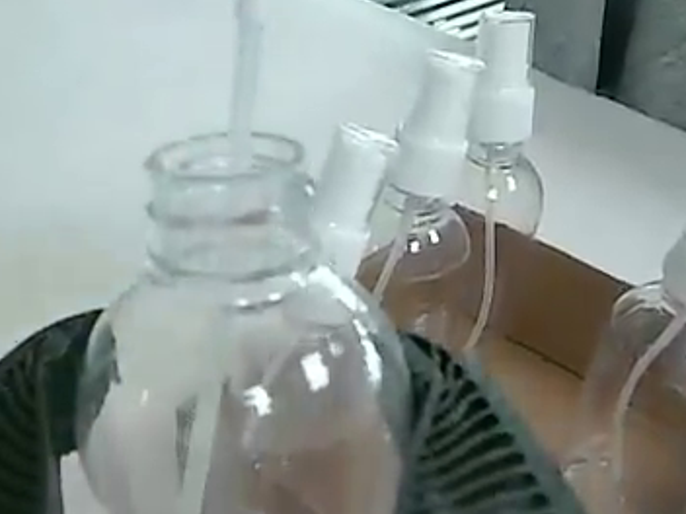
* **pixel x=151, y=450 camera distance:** 10.8 centimeters
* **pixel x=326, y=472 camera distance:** 11.2 centimeters
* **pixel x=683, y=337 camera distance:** 26.6 centimeters
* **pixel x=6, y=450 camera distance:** 9.6 centimeters
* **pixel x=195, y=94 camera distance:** 60.2 centimeters
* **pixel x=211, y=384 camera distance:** 10.5 centimeters
